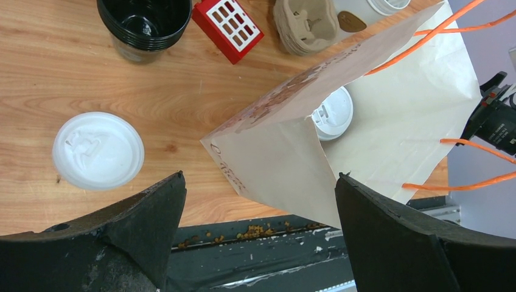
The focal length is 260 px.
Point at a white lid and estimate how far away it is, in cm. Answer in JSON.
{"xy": [97, 150], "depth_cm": 30.4}
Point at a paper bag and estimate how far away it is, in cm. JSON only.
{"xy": [416, 100], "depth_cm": 32.4}
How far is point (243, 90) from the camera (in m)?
0.441
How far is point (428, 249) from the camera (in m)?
0.067
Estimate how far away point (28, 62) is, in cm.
30.7
